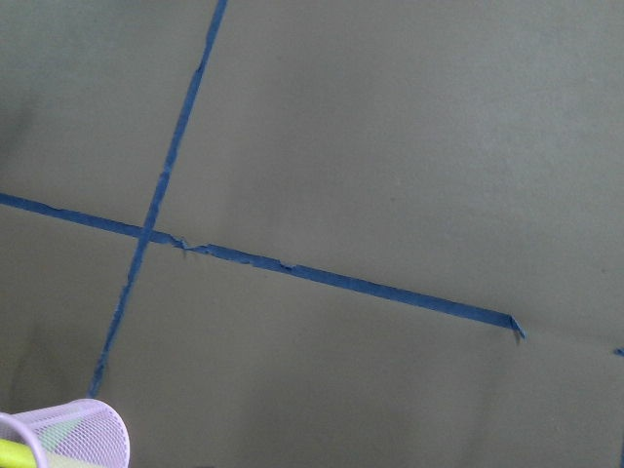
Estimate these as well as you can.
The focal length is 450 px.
> So how far away from us is the surface at (399, 435) in this picture? In centimetres, please.
32.9 cm
> Is distance camera to the surface at (473, 179) smaller than 50 cm?
Yes
> Where along the depth axis is the surface at (577, 371), counting from the camera? In centimetres, please.
31.8 cm
> Work out how far the surface at (532, 156) is from the camera's viewpoint. In centimetres, please.
35.6 cm
> Estimate how far from the lens the surface at (606, 124) is. In centimetres, please.
35.2 cm
